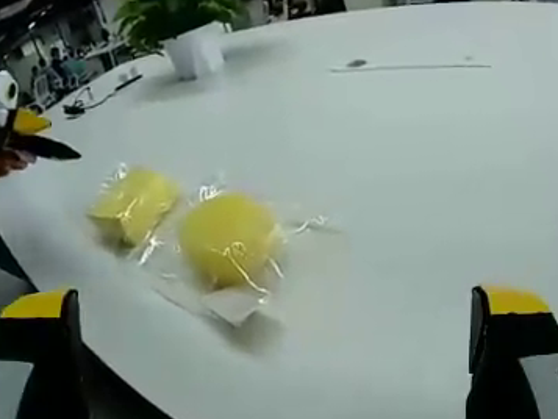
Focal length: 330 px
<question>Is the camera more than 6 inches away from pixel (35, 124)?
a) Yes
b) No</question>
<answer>a) Yes</answer>
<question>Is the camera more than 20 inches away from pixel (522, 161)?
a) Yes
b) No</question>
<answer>b) No</answer>
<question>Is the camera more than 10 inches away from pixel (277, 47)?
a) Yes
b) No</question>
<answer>a) Yes</answer>
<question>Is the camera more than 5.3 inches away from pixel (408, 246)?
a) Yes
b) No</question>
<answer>a) Yes</answer>
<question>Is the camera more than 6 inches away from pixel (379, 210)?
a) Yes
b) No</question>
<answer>a) Yes</answer>
